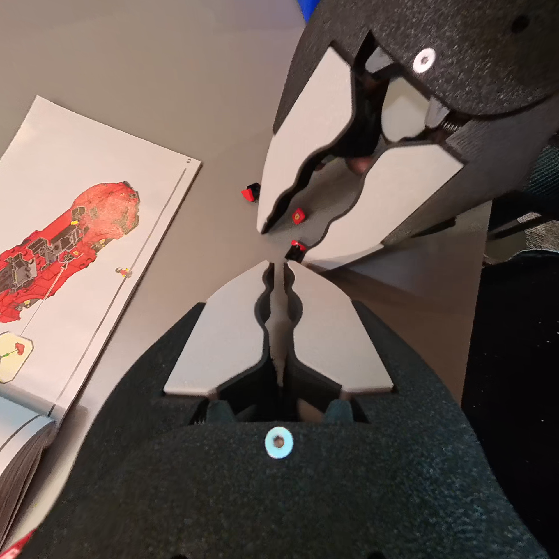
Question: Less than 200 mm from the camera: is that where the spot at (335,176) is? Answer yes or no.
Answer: yes

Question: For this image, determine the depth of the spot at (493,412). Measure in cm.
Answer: From the lens, the spot at (493,412) is about 14.4 cm away.

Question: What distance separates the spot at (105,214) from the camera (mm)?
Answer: The range from the camera to the spot at (105,214) is 160 mm.

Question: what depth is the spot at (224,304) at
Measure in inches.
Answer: Along the camera's viewing axis, the spot at (224,304) is 3.7 in out.

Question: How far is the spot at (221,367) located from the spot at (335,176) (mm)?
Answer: A straight line from the spot at (221,367) to the spot at (335,176) would be 156 mm long.

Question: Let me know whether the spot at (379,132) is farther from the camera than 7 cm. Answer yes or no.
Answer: yes

